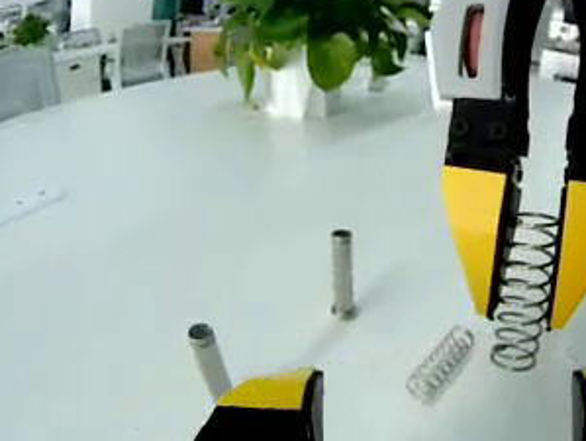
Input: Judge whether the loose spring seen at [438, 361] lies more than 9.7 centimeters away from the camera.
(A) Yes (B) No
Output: (A) Yes
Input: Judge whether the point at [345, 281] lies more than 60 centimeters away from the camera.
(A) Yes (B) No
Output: (B) No
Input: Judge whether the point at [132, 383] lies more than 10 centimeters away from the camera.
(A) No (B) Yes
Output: (B) Yes
